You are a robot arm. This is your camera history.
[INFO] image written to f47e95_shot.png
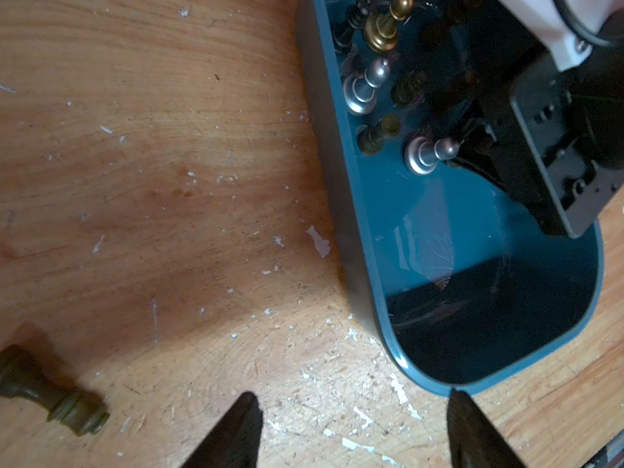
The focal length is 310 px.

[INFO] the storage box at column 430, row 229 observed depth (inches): 8.5
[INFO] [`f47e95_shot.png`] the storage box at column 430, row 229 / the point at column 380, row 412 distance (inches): 4.7
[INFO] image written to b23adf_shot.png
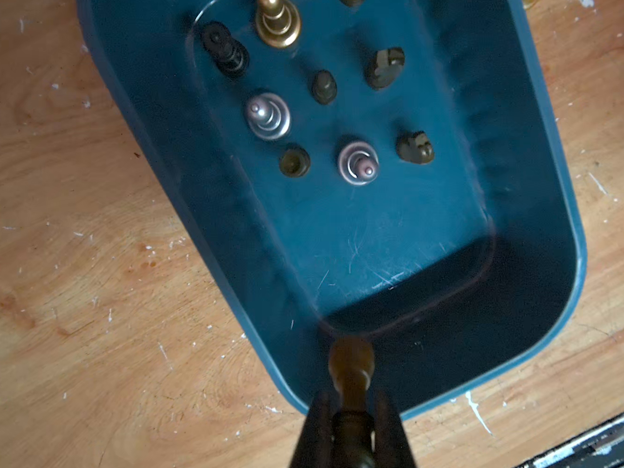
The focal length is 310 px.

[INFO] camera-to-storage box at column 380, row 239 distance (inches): 8.1
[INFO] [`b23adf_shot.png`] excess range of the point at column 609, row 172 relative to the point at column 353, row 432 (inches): 4.3
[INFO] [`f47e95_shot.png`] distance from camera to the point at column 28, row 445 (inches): 6.0
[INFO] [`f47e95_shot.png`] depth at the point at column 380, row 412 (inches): 7.8
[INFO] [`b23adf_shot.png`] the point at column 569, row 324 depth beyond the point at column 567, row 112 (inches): 1.2
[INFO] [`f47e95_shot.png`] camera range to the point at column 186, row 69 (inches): 7.1
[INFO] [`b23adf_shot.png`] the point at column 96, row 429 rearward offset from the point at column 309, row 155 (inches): 2.0
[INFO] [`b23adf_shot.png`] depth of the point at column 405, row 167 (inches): 7.7
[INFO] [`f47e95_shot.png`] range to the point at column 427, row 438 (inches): 8.1
